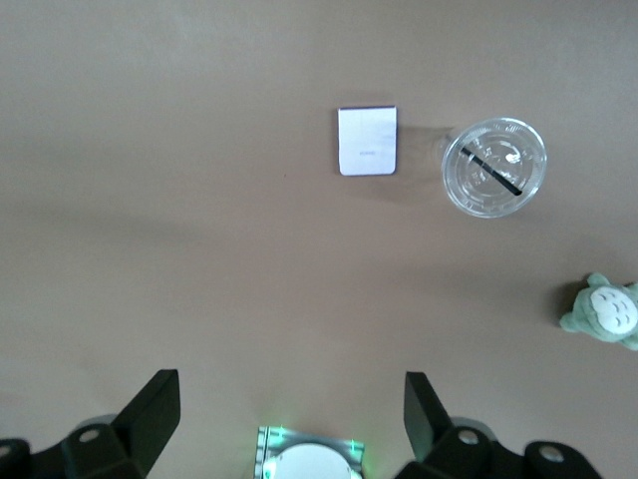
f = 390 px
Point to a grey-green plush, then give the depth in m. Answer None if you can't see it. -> x=603, y=312, 0.502 metres
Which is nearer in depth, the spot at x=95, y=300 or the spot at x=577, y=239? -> the spot at x=577, y=239
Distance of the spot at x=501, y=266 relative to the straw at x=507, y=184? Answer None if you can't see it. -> 0.249 metres
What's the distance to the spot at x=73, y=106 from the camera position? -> 0.530 metres
